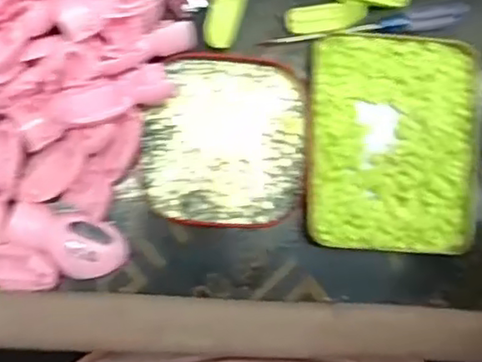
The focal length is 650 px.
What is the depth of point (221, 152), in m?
0.385
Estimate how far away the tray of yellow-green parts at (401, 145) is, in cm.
38.9
